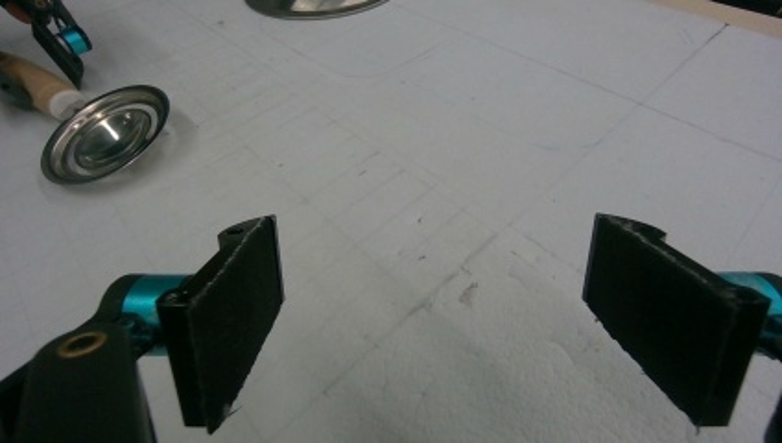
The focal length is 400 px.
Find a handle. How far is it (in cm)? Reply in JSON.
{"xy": [56, 96], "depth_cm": 24.0}
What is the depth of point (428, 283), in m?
0.160
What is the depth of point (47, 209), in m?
0.200
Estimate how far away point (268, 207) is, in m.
0.192
